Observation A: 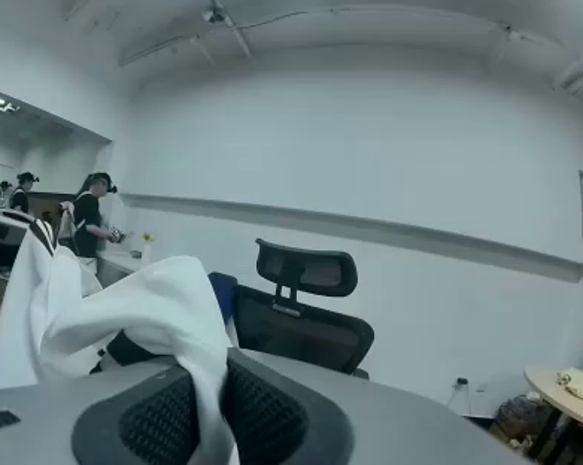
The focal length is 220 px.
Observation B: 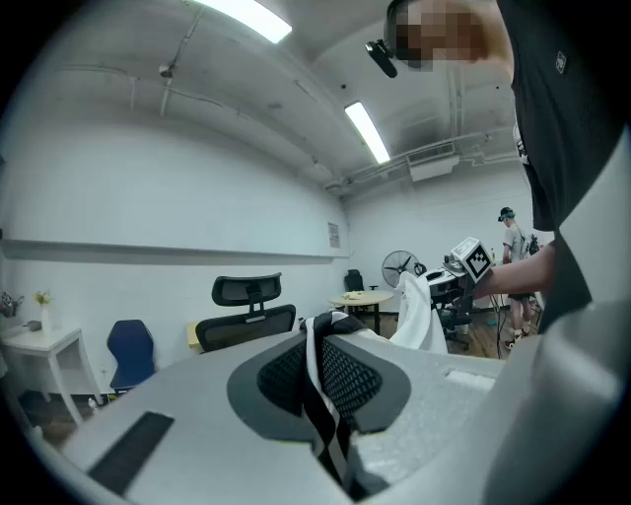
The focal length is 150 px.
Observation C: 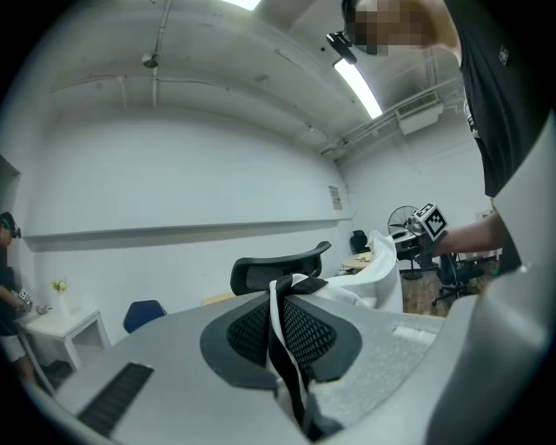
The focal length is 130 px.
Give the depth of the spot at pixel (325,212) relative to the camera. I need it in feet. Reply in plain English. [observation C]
Looks like 8.1ft.
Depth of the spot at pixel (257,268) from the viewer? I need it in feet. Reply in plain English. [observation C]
1.2ft or so.
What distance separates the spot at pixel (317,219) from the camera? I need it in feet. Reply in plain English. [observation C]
Around 7.5ft.
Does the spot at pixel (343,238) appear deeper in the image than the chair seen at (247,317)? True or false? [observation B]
true
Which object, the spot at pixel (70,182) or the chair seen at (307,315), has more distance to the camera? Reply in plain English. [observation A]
My answer is the spot at pixel (70,182).
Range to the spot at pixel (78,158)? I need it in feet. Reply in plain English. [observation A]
The depth is 8.6ft.
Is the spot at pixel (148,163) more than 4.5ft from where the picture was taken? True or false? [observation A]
true
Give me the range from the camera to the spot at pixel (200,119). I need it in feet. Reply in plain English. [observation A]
The depth is 6.9ft.
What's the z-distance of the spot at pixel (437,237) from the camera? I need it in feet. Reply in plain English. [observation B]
About 8.5ft.
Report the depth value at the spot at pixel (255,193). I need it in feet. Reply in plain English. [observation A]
Maybe 6.3ft.
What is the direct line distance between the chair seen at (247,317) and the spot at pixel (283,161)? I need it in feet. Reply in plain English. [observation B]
My estimate is 8.6ft.
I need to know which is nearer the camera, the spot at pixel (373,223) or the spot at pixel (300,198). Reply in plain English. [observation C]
The spot at pixel (300,198), it seems.
